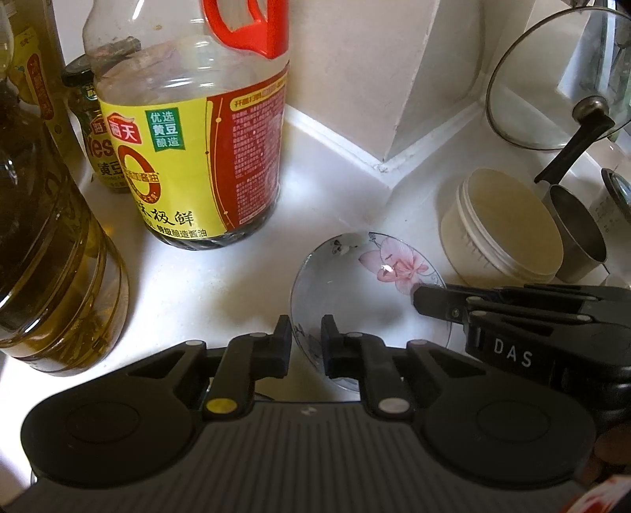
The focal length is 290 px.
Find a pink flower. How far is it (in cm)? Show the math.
Position in the image: (395, 262)
Edges: (382, 281), (407, 245)
Apparent span = sqrt((407 - 382)^2 + (281 - 245)^2) = 44 px
True span ≈ 3.0 cm
Depth = focal length * true span / apparent span = 290 * 3.0 / 44 = 19.8 cm
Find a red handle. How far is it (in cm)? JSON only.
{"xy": [264, 36], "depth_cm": 10.6}
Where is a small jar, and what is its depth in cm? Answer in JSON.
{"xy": [97, 148], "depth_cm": 17.5}
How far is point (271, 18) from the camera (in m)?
0.100
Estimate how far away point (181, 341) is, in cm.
16.6
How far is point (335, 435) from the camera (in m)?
0.050
